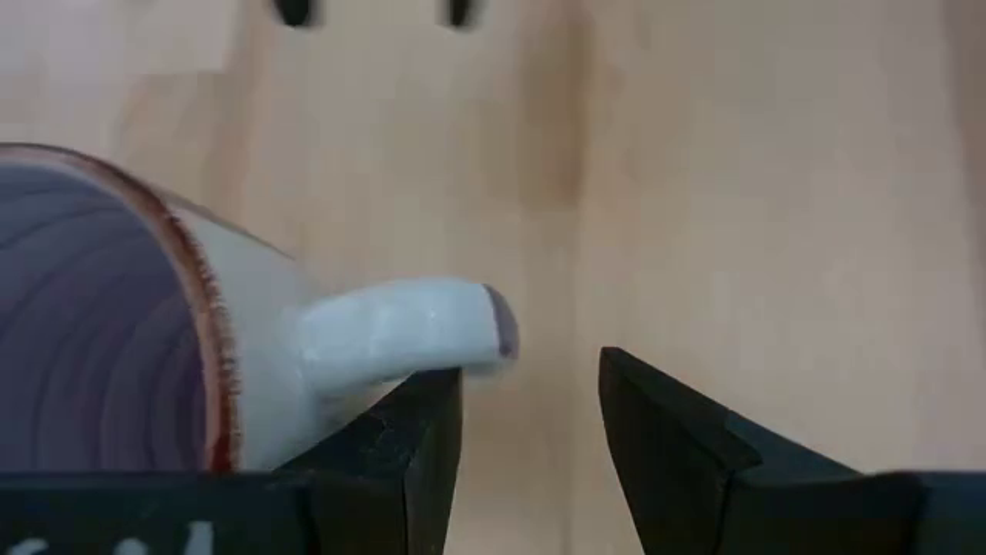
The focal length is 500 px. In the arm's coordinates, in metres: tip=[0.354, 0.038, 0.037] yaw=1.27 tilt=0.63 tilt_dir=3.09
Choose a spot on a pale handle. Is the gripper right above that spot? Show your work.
Pale handle: pixel (404, 330)
Going straight down, the gripper lands at: (536, 365)
Gap right in the picture ≈ -0.016 m
Gap up in the picture ≈ 0.002 m
Picture right, in the arm's axes = (cos(yaw), sin(yaw)) = (cos(1.27), sin(1.27)) = (0.296, 0.955)
Picture up, in the arm's axes = (-sin(yaw), cos(yaw)) = (-0.955, 0.296)
Move = gap right · picture right + gap up · picture up = -0.016 · (0.296, 0.955) + 0.002 · (-0.955, 0.296) = (-0.007, -0.015) m
New position = tip + move = (0.354, 0.038) + (-0.007, -0.015) = (0.347, 0.023) m
Distance to move = √((-0.007)² + (-0.015)²) = 0.017 m
Lined up (within 0.02 m)? 0.017 < 0.02, so yes
